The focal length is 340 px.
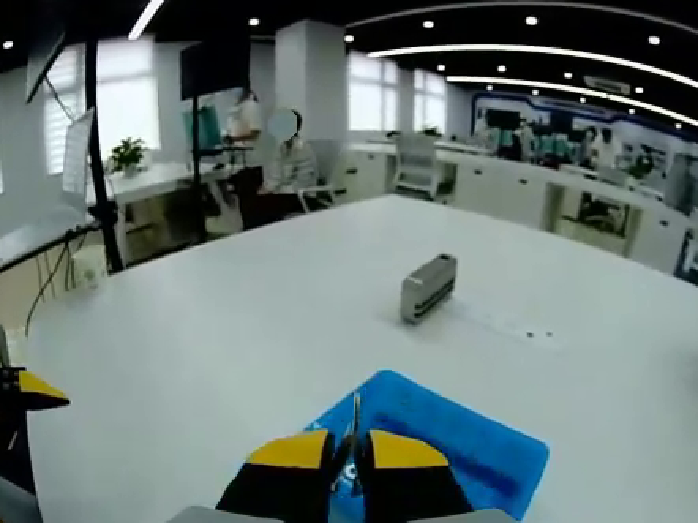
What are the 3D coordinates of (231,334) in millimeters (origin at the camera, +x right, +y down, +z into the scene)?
(-157, 97, 420)

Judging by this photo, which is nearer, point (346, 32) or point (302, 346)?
point (302, 346)

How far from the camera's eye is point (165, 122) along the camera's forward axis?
3579 mm

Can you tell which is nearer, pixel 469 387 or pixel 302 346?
pixel 469 387

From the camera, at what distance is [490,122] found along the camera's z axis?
4.91m

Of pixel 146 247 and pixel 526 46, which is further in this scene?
pixel 526 46

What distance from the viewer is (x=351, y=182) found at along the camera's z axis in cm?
364.7

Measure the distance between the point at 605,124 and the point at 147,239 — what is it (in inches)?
273.52

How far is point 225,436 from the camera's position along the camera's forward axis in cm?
26.8

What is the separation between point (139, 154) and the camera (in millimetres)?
2468

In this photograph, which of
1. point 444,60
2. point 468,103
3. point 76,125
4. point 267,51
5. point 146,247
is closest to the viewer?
point 76,125

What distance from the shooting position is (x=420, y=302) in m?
0.43

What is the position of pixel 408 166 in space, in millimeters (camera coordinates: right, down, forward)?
(550, -882, 2985)

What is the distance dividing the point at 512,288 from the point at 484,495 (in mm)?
409

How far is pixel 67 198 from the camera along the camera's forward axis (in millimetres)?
520

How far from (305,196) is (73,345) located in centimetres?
207.5

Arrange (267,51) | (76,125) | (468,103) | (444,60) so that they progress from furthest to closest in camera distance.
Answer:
(468,103), (444,60), (267,51), (76,125)

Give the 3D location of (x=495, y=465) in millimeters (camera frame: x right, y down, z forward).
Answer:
(125, 171, 224)

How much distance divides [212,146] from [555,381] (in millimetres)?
1821

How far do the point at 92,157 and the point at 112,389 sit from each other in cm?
63.7

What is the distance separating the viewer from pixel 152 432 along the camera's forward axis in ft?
0.85

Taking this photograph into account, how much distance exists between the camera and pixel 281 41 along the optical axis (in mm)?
3642

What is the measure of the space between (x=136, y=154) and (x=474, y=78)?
19.022 feet
